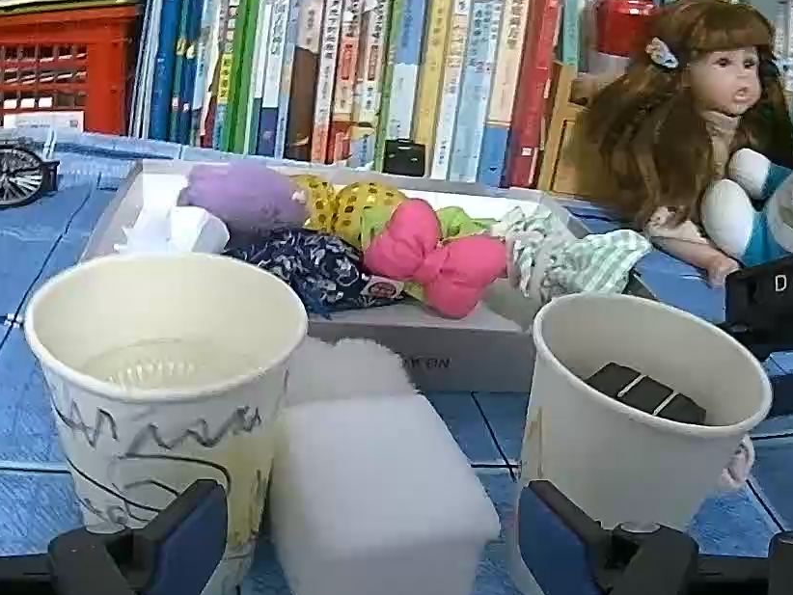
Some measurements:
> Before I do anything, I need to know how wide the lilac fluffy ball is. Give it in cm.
Looks like 3.8 centimetres.
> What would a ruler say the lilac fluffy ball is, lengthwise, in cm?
That's around 6.7 centimetres.
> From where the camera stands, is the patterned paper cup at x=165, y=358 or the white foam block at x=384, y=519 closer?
That's the white foam block.
